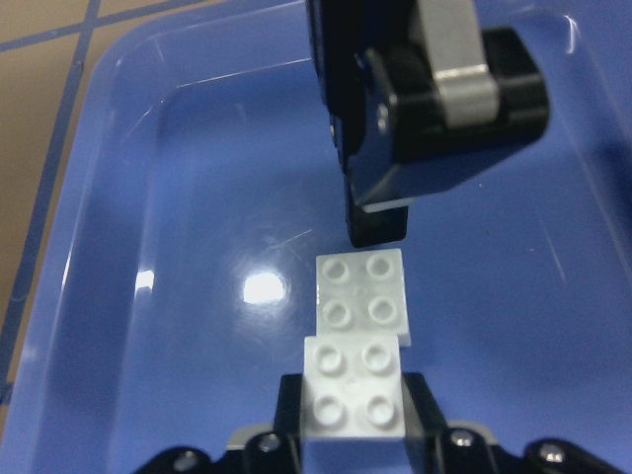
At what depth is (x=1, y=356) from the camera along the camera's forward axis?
21.0cm

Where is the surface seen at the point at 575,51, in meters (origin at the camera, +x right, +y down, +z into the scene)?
(0.117, -0.084, 0.210)

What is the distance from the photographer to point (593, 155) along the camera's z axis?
18.6cm

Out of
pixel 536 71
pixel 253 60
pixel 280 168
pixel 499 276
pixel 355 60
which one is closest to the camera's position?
pixel 536 71

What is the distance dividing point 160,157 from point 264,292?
10.0cm

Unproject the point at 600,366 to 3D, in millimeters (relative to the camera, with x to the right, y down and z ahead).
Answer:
(94, 45, 153)

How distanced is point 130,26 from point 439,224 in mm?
245

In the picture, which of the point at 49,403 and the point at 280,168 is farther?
the point at 280,168

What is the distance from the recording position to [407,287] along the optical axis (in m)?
0.180

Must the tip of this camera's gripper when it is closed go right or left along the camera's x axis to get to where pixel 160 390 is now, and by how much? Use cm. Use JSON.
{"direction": "left", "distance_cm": 7.6}

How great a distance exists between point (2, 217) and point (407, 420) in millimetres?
239

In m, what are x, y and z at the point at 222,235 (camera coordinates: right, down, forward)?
(-0.046, 0.001, 0.209)

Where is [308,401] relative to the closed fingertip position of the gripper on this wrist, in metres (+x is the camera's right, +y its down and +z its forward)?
(-0.015, -0.007, -0.015)

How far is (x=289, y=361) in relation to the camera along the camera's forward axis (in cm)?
17.7

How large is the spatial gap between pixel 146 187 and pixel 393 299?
0.142 m

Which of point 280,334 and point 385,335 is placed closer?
point 385,335

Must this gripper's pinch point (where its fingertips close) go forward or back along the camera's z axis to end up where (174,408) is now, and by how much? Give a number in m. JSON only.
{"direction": "forward", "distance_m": 0.020}

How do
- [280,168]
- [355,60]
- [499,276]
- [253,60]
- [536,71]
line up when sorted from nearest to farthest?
1. [536,71]
2. [355,60]
3. [499,276]
4. [280,168]
5. [253,60]

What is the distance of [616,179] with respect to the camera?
180 millimetres

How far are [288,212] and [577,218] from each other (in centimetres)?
11.8

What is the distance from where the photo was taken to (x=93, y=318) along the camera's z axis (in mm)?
188

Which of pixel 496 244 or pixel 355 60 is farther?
pixel 496 244

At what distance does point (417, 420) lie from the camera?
0.128 meters

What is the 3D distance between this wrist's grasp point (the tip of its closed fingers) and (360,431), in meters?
0.020

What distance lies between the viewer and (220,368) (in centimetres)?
18.2

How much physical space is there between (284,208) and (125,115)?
0.329ft

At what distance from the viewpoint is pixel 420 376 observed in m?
0.153
